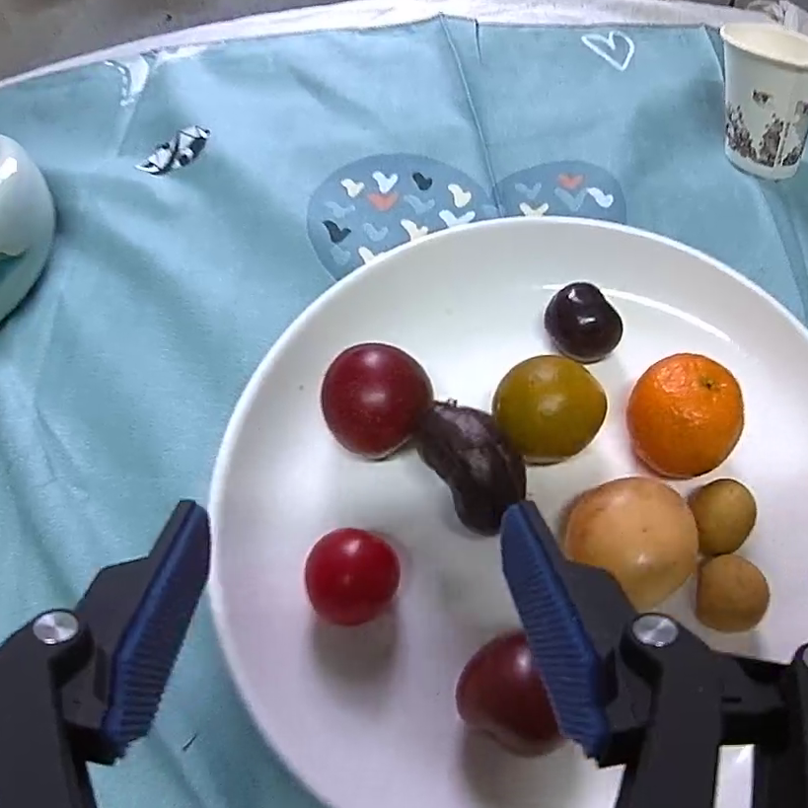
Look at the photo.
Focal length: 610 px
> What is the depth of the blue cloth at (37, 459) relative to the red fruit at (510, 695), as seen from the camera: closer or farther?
farther
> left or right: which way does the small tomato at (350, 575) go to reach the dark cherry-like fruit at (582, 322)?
right
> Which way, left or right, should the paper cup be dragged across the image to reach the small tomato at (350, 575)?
left
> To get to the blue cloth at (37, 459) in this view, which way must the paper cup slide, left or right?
left
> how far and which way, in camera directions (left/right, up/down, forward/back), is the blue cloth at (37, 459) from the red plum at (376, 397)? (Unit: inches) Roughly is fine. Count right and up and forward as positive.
[-6, -1, +1]
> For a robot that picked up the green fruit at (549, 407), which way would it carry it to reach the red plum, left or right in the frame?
left
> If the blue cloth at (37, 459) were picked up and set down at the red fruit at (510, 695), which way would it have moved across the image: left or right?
right
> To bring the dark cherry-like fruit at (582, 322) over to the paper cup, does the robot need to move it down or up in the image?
up
